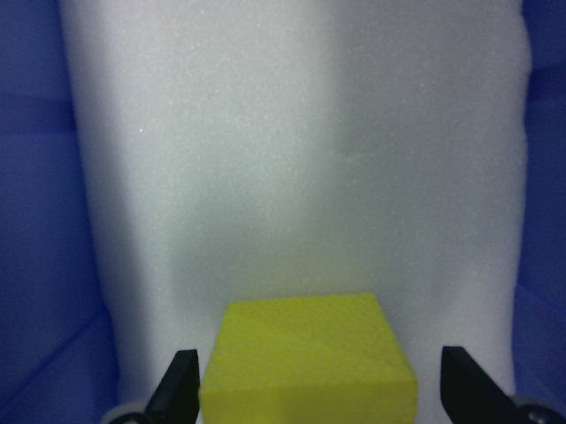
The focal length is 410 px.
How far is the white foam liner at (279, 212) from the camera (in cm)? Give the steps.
Physical size ≈ 17.6 cm
Opposite edges: (90, 212), (522, 212)
Apparent size = 522 - 90 = 432 px
Distance = focal length * physical size / apparent size = 410 * 17.6 / 432 = 16.7 cm
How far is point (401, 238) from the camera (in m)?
0.168
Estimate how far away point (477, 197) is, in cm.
16.6
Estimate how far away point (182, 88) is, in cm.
15.9
